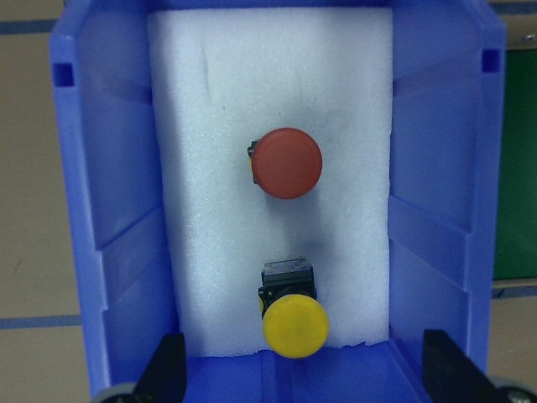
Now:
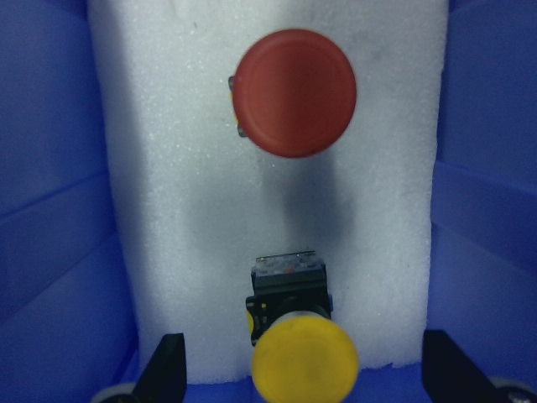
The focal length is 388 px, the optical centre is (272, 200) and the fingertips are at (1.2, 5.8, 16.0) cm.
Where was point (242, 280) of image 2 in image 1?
[254, 279]
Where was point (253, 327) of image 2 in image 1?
[263, 307]
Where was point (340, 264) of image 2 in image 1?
[324, 267]
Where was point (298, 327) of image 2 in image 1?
[291, 301]
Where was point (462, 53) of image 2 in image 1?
[402, 124]
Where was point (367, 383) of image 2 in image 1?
[346, 355]
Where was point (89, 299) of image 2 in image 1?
[152, 291]
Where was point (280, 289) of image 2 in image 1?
[281, 282]
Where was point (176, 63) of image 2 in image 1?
[211, 132]
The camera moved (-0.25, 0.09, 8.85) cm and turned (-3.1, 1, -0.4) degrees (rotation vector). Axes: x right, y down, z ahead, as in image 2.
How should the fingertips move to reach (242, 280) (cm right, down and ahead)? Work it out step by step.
Match in image 1: (254, 279)
Lens distortion: small
Without the rotation = (254, 279) rotated by (3.1, -1, 0.4) degrees = (247, 257)
Shift in y = 257 - 280 = -23 px
Pixels from centre = 257 - 200 = 57 px
Depth = (focal length * move down - pixels from centre * move ahead) / shift = (388 * 0.09 - 57 * 8.85) / (-23) = (34.92 - 504.45) / (-23) = -469.53 / (-23) = 20.4 cm
Right of the camera = (x - centre x) * depth / focal length = (242 - 272) * 20.4 / 388 = -1.6 cm
Down from the camera = (y - centre y) * depth / focal length = (280 - 200) * 20.4 / 388 = 4.2 cm
Offset = (right, down, depth) - fingertips = (-1.6, 4.2, 20.4) - (1.2, 5.8, 16.0) = (-2.8, -1.6, 4.4) cm
Between the fingers? no
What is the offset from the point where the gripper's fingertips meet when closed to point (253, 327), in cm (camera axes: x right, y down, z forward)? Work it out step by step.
Match in image 1: (263, 307)
Lens distortion: small
Without the rotation = (263, 307) rotated by (3.1, -1, 0.4) degrees = (256, 285)
Shift in y = 285 - 327 = -42 px
Pixels from centre = 285 - 200 = 85 px
Depth = (focal length * move down - pixels from centre * move ahead) / shift = (388 * 0.09 - 85 * 8.85) / (-42) = (34.92 - 752.25) / (-42) = -717.33 / (-42) = 17.1 cm
Right of the camera = (x - centre x) * depth / focal length = (253 - 272) * 17.1 / 388 = -0.8 cm
Down from the camera = (y - centre y) * depth / focal length = (327 - 200) * 17.1 / 388 = 5.6 cm
Offset = (right, down, depth) - fingertips = (-0.8, 5.6, 17.1) - (1.2, 5.8, 16.0) = (-2.0, -0.2, 1.1) cm
Between the fingers? maybe
